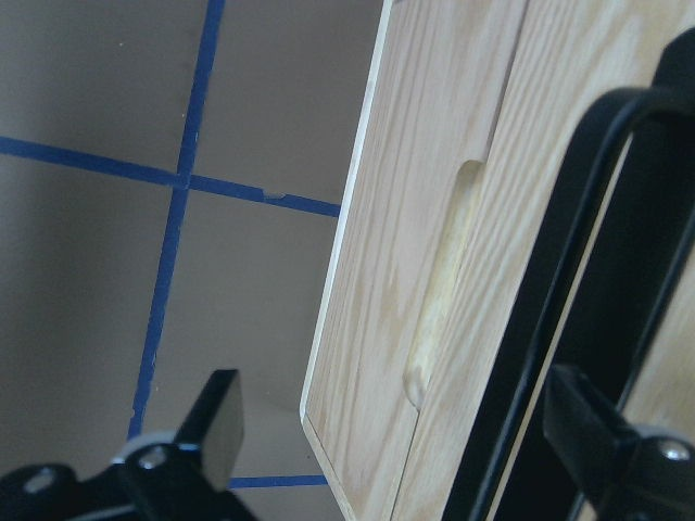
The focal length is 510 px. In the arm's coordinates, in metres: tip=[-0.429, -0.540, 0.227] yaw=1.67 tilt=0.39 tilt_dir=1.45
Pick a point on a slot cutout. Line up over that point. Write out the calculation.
Slot cutout: at (441, 294)
Spot straight below the gripper: (259, 230)
Gap right in the image ≈ 0.059 m
Gap up in the image ≈ -0.005 m
Image right, in the arm's axes = (cos(yaw), sin(yaw)) = (cos(1.67), sin(1.67)) = (-0.099, 0.995)
Image up, in the arm's axes = (-sin(yaw), cos(yaw)) = (-0.995, -0.099)
Move = gap right × image right + gap up × image up = 0.059 × (-0.099, 0.995) + (-0.005) × (-0.995, -0.099) = (-0.001, 0.059) m
New position = tip + move = (-0.429, -0.540) + (-0.001, 0.059) = (-0.430, -0.481) m
Distance to move = √((-0.001)² + 0.059²) = 0.059 m
Lined up already (within 0.02 m)? 0.059 ≥ 0.02, so no
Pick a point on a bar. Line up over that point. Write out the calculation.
Bar: at (551, 281)
Spot straight below the gripper: (259, 230)
Gap right in the image ≈ 0.027 m
Gap up in the image ≈ 0.040 m (measured parallel to the ground, though from here the point appears below the landing spot)
Image right, in the arm's axes = (cos(yaw), sin(yaw)) = (cos(1.67), sin(1.67)) = (-0.099, 0.995)
Image up, in the arm's axes = (-sin(yaw), cos(yaw)) = (-0.995, -0.099)
Move = gap right × image right + gap up × image up = 0.027 × (-0.099, 0.995) + 0.040 × (-0.995, -0.099) = (-0.042, 0.023) m
New position = tip + move = (-0.429, -0.540) + (-0.042, 0.023) = (-0.471, -0.517) m
Distance to move = √((-0.042)² + 0.023²) = 0.048 m
Lined up already (within 0.02 m)? 0.048 ≥ 0.02, so no
